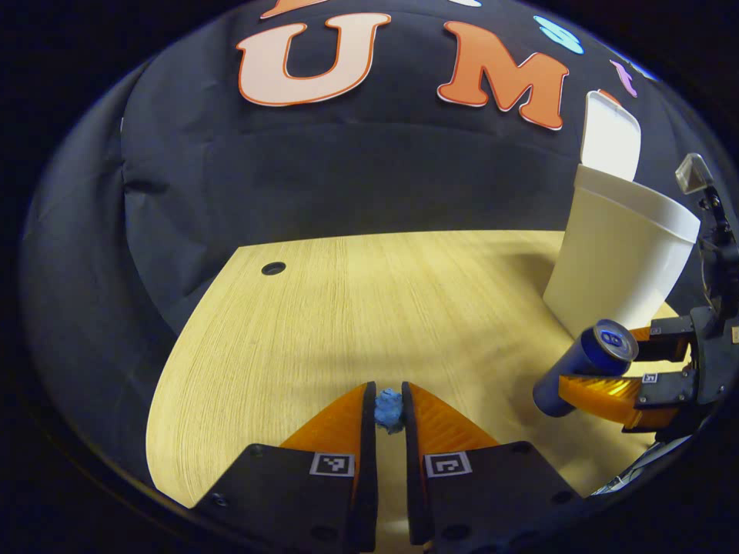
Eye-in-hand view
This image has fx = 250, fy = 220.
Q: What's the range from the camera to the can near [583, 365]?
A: about 5.1 inches
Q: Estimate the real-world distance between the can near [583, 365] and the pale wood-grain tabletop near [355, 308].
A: about 12.7 inches
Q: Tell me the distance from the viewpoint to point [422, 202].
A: about 20.9 inches
